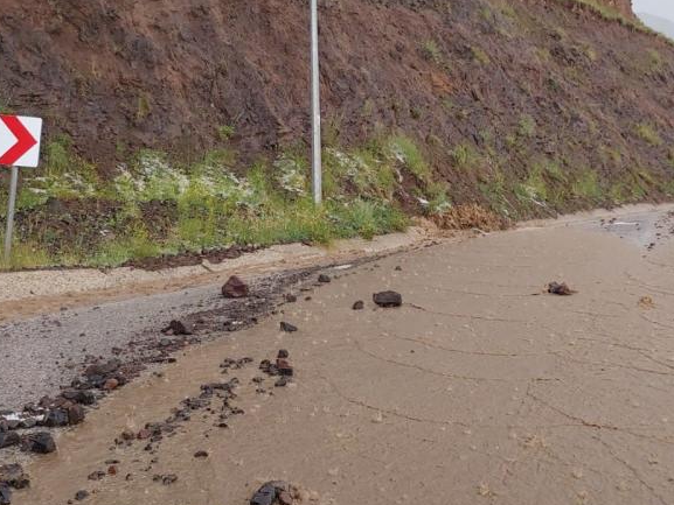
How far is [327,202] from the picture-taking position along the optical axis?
16382 millimetres

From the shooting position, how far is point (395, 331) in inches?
268

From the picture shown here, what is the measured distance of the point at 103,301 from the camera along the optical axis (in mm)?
9405

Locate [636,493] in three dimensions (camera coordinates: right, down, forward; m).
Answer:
(1.27, 1.04, 3.37)

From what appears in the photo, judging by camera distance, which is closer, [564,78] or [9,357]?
[9,357]

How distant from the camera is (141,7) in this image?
17.3 meters

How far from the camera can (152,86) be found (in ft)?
53.6

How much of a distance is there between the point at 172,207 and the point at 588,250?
22.1 ft

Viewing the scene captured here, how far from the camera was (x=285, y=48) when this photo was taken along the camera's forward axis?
1923 cm

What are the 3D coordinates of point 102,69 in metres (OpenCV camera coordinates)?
(-4.09, -3.27, 15.94)

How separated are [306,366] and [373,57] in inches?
656

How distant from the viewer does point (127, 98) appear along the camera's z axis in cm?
1584

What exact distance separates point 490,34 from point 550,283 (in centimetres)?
1998

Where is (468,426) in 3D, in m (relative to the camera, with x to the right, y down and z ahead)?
(0.71, 0.94, 4.42)

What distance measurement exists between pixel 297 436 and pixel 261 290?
4.90m

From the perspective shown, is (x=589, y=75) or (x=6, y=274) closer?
(x=6, y=274)

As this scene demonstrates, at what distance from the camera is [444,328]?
22.6 ft

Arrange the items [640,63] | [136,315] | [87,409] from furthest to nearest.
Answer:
[640,63], [136,315], [87,409]

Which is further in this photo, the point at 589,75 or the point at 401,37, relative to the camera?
the point at 589,75

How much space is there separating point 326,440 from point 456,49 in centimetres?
2180

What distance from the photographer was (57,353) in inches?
264

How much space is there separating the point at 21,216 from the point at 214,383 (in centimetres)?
805

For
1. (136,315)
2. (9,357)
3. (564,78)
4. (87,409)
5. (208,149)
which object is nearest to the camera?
(87,409)
